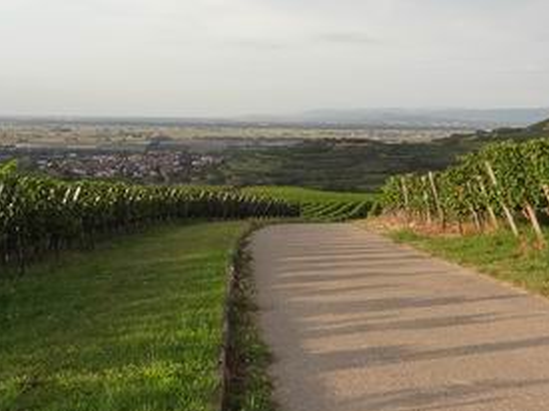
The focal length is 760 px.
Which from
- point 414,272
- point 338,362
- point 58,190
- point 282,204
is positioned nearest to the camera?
point 338,362

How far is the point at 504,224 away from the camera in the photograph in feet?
96.0

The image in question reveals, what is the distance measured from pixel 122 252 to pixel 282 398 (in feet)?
60.1

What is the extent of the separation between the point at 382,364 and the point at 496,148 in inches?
739

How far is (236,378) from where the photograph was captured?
834 cm

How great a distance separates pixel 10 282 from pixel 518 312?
426 inches

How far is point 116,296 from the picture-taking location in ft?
45.6

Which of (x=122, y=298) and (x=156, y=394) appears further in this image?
(x=122, y=298)

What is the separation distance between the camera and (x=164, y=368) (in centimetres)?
795

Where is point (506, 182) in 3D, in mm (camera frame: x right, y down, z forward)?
(6976, -750, 24241)

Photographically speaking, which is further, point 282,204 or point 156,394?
point 282,204

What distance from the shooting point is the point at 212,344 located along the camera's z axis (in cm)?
911

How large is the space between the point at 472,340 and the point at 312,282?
6649 millimetres

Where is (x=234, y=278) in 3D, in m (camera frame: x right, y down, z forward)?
(-0.93, 1.59, 16.79)

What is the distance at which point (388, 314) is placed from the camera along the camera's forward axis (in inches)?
493

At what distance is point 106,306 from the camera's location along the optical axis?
1274 centimetres

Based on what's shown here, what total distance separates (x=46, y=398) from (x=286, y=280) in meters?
10.3

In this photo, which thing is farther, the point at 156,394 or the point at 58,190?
the point at 58,190

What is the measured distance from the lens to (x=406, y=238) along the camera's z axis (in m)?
29.0

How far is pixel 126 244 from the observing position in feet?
95.3

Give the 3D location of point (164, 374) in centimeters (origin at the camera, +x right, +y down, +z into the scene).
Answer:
(-114, 171, 774)

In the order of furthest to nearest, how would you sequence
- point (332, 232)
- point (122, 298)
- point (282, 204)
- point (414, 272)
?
point (282, 204) → point (332, 232) → point (414, 272) → point (122, 298)

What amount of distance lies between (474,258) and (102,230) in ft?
59.8
